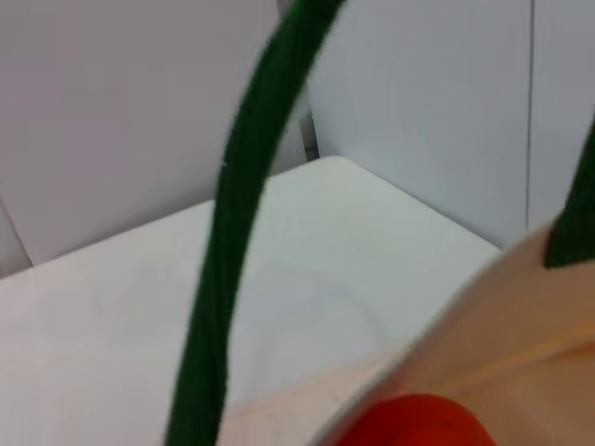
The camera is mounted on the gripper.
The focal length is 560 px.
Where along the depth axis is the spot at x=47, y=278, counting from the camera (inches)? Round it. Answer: 24in
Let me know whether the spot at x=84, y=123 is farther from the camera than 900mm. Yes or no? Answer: No
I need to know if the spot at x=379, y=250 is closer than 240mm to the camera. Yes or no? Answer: No
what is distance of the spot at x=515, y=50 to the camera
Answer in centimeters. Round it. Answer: 42cm
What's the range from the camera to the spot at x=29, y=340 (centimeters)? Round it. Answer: 52cm
